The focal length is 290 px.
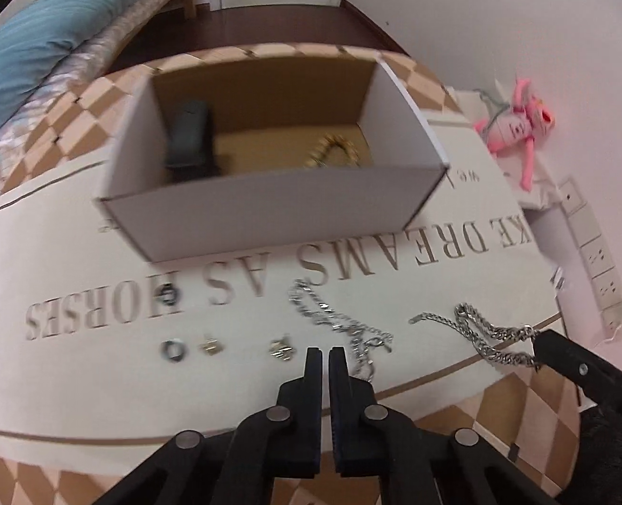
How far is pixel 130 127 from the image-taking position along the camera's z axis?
0.140 m

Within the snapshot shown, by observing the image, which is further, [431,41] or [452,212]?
[431,41]

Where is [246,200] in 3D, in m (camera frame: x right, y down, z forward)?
(-0.031, -0.026, 0.137)

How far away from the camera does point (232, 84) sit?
0.188 metres

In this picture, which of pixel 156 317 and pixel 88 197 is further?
pixel 88 197

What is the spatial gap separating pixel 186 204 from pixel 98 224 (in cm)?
11.8

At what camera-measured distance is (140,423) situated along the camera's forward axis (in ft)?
0.418

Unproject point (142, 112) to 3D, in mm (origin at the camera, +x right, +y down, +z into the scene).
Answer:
(-112, -96, 155)

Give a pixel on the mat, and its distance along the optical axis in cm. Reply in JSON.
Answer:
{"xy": [83, 384], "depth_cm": 13.0}

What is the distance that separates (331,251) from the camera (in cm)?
18.9

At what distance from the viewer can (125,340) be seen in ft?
0.486

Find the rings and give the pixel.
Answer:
[174,350]

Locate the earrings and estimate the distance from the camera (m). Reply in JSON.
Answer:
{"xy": [282, 349], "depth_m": 0.159}

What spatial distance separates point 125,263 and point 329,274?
0.457 ft

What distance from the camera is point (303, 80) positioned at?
7.81 inches

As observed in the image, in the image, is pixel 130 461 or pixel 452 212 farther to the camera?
pixel 452 212

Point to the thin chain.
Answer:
[344, 327]

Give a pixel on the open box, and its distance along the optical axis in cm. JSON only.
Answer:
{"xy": [273, 213], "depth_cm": 15.3}

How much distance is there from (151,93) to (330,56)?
0.440 feet

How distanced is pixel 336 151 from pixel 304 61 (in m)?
0.078

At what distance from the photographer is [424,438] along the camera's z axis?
0.196 ft

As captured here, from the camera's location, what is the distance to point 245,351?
0.511 feet
